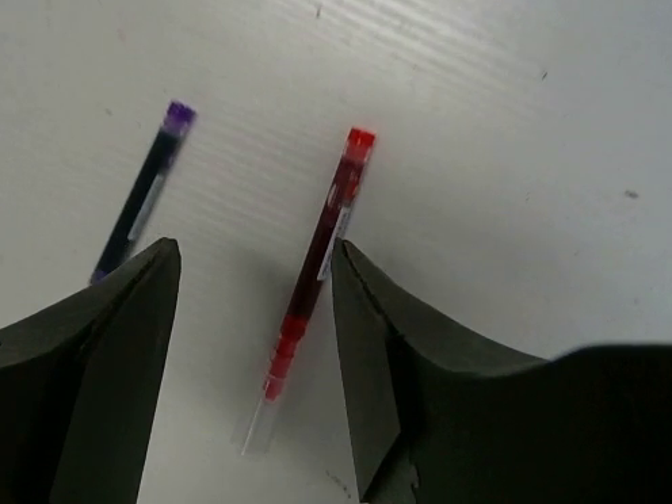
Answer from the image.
<question>Tell me how far the end effector's fingertips are from the blue pen. (Unit: millimeters) Format: JSON</question>
<answer>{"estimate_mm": 81}</answer>
<question>Find the red pen. Give the pixel, then the depth in millimeters. Format: JSON</question>
<answer>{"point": [317, 252], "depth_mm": 203}</answer>
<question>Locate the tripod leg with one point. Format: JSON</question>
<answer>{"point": null}</answer>
